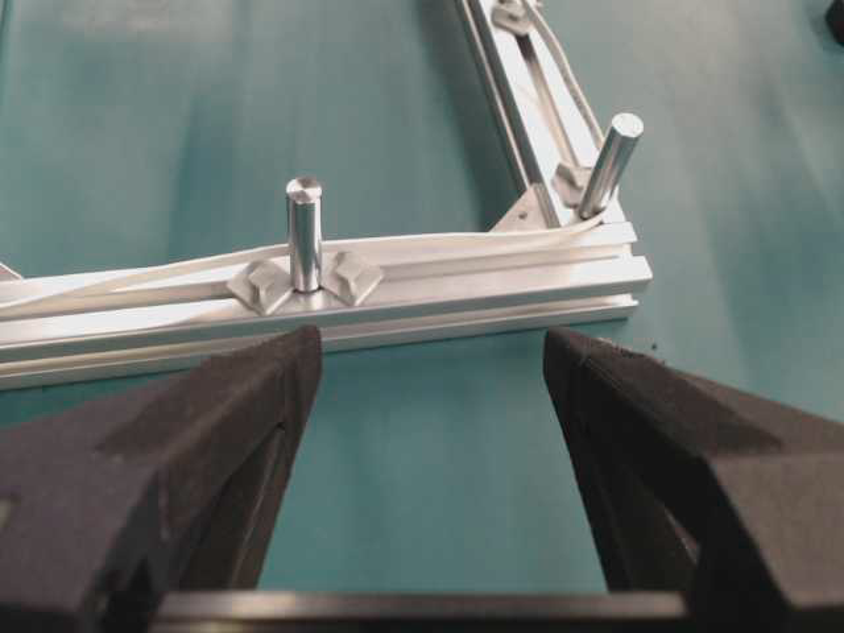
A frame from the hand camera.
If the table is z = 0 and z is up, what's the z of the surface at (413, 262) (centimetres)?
around 3.0 centimeters
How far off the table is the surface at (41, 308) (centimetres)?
around 2.7 centimeters
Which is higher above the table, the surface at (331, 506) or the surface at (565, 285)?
the surface at (565, 285)
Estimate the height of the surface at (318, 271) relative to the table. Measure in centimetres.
around 3.7 centimeters
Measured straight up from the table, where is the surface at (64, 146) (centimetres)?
around 0.0 centimeters
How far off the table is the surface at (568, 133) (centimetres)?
around 2.8 centimeters
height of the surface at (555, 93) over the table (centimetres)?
around 2.8 centimeters
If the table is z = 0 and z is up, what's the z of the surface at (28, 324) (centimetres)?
around 2.6 centimeters
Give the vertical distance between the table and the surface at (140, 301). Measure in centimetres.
around 2.7 centimeters
